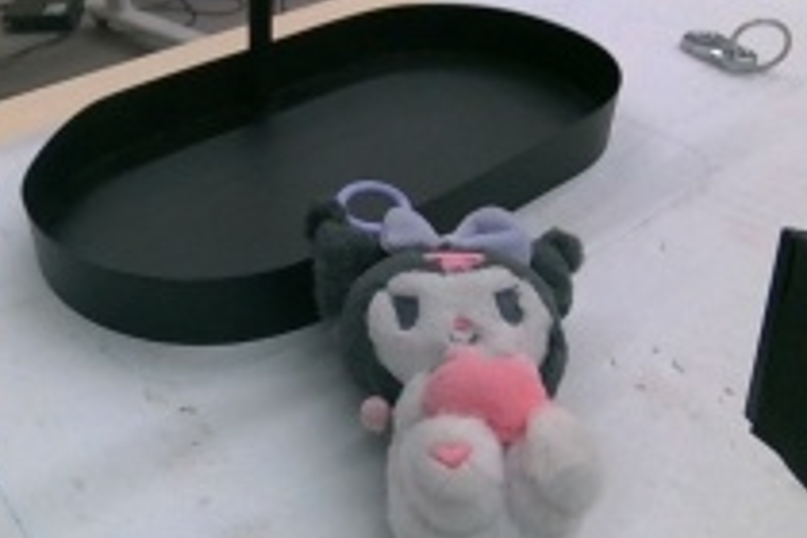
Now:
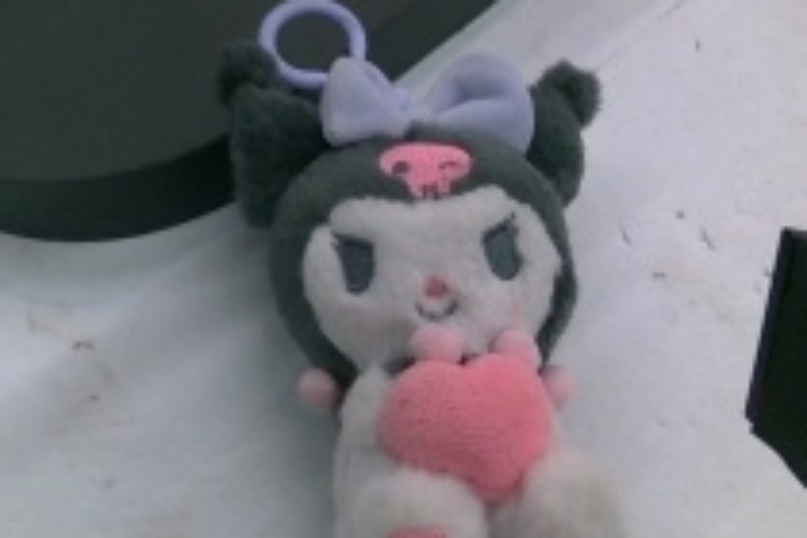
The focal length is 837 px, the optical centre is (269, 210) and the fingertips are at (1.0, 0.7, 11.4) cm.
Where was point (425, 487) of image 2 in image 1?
[455, 421]
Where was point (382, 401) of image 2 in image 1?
[424, 385]
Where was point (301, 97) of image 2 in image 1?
[366, 233]
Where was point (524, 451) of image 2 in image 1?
[526, 405]
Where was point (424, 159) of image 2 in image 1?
[453, 257]
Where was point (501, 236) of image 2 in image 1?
[508, 296]
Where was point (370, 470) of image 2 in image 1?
[415, 425]
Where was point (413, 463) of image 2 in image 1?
[446, 412]
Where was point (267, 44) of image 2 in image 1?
[341, 203]
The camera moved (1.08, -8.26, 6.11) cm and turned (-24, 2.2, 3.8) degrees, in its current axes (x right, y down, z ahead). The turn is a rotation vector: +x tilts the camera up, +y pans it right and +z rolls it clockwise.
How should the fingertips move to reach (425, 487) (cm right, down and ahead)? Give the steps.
In image 1: (455, 421)
Lens distortion: small
Without the rotation = (455, 421) rotated by (24, -2.2, -3.8) degrees = (421, 53)
Shift in y = 53 − 487 = -434 px
Pixels from centre = 53 − 210 = -157 px
Depth = (focal length × move down − pixels from centre × move ahead) / shift = (837 × (-8.26) − (-157) × 6.11) / (-434) = (-6913.62 − (-959.27)) / (-434) = -5954.35 / (-434) = 13.7 cm
Right of the camera = (x − centre x) × depth / focal length = (425 − 269) × 13.7 / 837 = 2.6 cm
Down from the camera = (y − centre y) × depth / focal length = (487 − 210) × 13.7 / 837 = 4.5 cm
From the fingertips = (right, down, depth) − fingertips = (2.6, 4.5, 13.7) − (1.0, 0.7, 11.4) = (1.6, 3.8, 2.3) cm
Between the fingers? no
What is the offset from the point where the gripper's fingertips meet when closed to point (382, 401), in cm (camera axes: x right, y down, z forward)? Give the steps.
In image 1: (424, 385)
Lens distortion: small
Without the rotation = (424, 385) rotated by (24, -2.2, -3.8) degrees = (390, 20)
Shift in y = 20 − 401 = -381 px
Pixels from centre = 20 − 210 = -190 px
Depth = (focal length × move down − pixels from centre × move ahead) / shift = (837 × (-8.26) − (-190) × 6.11) / (-381) = (-6913.62 − (-1160.9)) / (-381) = -5752.72 / (-381) = 15.1 cm
Right of the camera = (x − centre x) × depth / focal length = (382 − 269) × 15.1 / 837 = 2.0 cm
Down from the camera = (y − centre y) × depth / focal length = (401 − 210) × 15.1 / 837 = 3.4 cm
From the fingertips = (right, down, depth) − fingertips = (2.0, 3.4, 15.1) − (1.0, 0.7, 11.4) = (1.0, 2.7, 3.7) cm
Between the fingers? no
